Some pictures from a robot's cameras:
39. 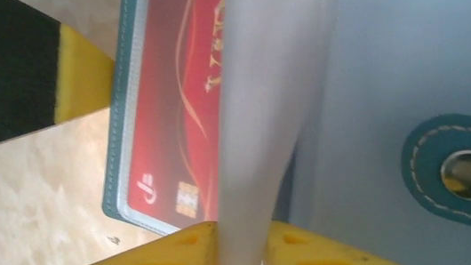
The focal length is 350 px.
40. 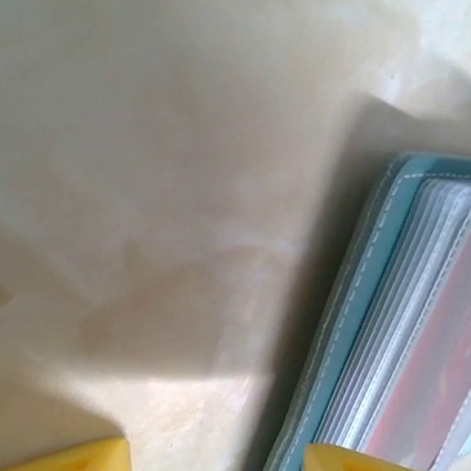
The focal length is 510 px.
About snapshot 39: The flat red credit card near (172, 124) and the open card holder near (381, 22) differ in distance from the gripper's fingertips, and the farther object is the open card holder.
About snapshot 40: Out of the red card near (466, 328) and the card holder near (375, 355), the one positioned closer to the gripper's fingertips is the card holder.
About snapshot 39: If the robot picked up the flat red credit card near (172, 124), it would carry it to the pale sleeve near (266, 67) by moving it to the right in the frame.
